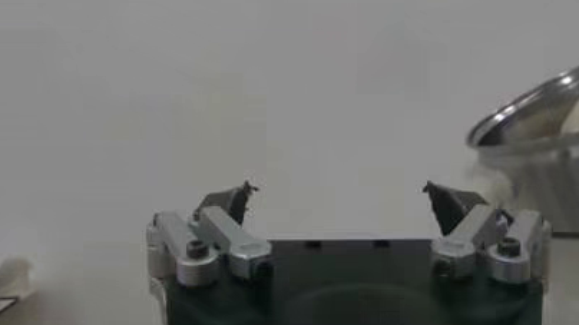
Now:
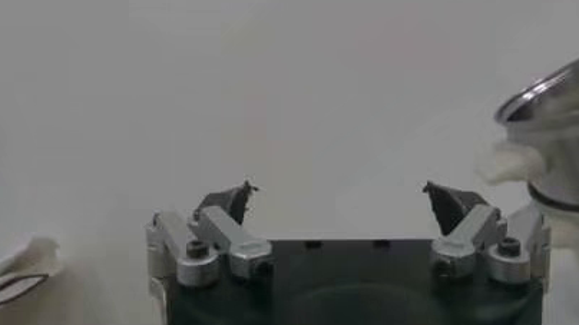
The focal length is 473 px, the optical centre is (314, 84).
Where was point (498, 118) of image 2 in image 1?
[469, 140]
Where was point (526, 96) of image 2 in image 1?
[498, 117]
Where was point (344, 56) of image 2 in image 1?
[323, 74]
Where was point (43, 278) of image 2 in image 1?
[14, 301]
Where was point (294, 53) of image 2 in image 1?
[273, 71]
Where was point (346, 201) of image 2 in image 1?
[324, 219]
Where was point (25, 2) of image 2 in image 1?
[1, 18]
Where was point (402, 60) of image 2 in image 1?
[380, 79]
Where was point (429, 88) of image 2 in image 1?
[407, 106]
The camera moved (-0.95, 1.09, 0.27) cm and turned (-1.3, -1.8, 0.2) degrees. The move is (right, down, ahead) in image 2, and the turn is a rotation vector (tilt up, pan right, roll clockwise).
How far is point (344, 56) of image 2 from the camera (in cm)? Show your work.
In image 1: (323, 74)
Lens distortion: small
Corrected for the turn = (323, 74) rotated by (1.3, 1.8, -0.2) degrees = (338, 63)
Disparity in y = 63 − 56 = 7 px, too small to triangulate
Estimated depth ≈ 69.1 cm
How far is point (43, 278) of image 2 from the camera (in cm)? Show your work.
In image 1: (14, 301)
Lens distortion: small
Corrected for the turn = (14, 301) rotated by (1.3, 1.8, -0.2) degrees = (38, 285)
Disparity in y = 285 − 278 = 7 px, too small to triangulate
Estimated depth ≈ 66.0 cm
